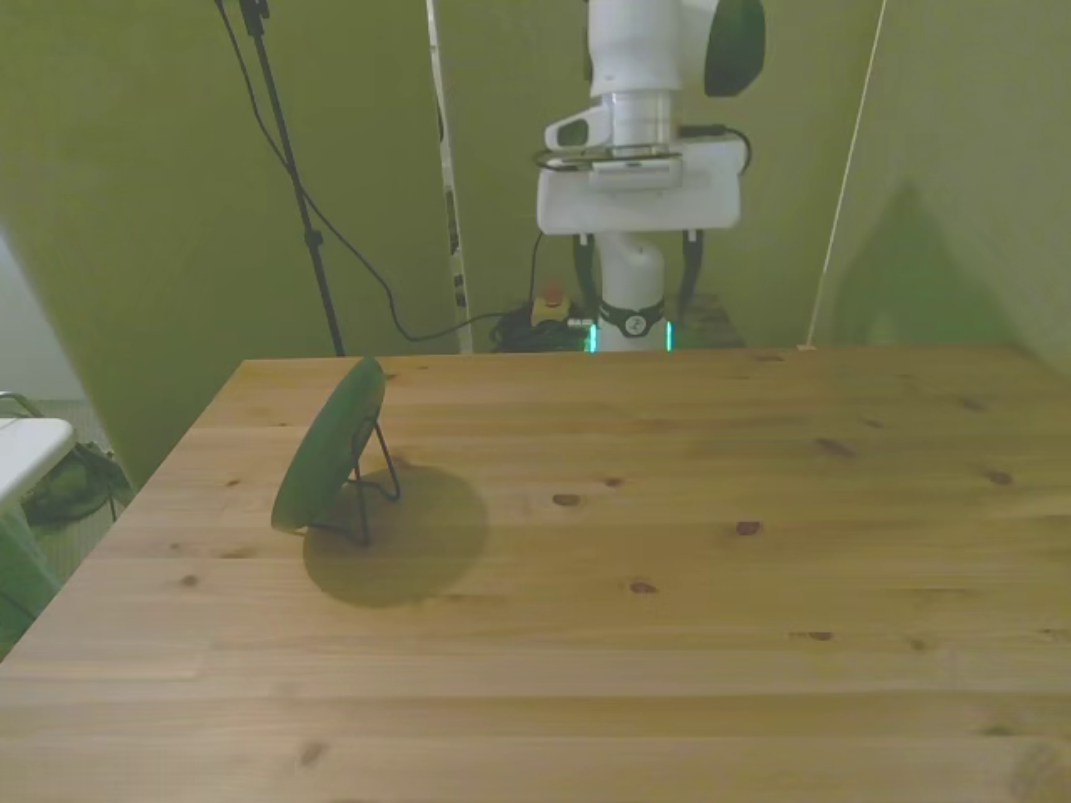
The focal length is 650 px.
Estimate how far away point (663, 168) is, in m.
0.612
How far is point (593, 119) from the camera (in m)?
0.591
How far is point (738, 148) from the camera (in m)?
0.605
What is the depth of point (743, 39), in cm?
61.5
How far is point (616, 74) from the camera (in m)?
0.572
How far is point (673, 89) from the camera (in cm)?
58.2
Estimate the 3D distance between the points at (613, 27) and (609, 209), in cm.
15.4
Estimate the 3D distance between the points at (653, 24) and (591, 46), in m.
0.059
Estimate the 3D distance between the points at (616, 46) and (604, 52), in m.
0.013
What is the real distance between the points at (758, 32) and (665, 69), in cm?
12.5
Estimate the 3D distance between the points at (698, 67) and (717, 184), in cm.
12.9
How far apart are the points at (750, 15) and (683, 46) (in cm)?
6.5
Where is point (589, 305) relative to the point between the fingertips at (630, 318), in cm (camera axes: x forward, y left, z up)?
-0.7, 4.3, 1.3
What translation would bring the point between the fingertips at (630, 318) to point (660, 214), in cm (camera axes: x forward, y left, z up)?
-5.6, -2.1, 9.2
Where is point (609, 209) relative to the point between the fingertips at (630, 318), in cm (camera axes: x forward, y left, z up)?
-4.8, 2.7, 9.9
